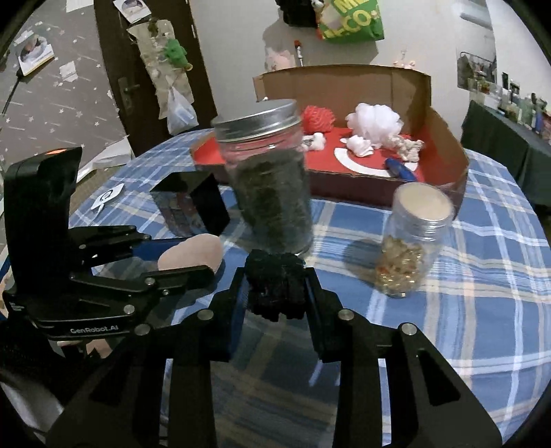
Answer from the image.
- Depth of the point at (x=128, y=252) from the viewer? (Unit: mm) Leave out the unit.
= 149
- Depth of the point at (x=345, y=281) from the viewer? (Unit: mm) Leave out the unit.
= 157
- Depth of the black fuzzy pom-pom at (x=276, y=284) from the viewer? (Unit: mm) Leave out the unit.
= 101
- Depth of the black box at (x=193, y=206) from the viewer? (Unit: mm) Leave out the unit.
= 188
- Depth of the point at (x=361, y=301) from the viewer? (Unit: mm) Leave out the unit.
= 141
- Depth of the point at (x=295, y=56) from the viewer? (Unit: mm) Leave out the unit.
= 1006
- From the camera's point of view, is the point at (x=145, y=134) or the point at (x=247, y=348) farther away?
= point at (x=145, y=134)
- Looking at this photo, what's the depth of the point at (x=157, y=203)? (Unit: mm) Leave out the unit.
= 211
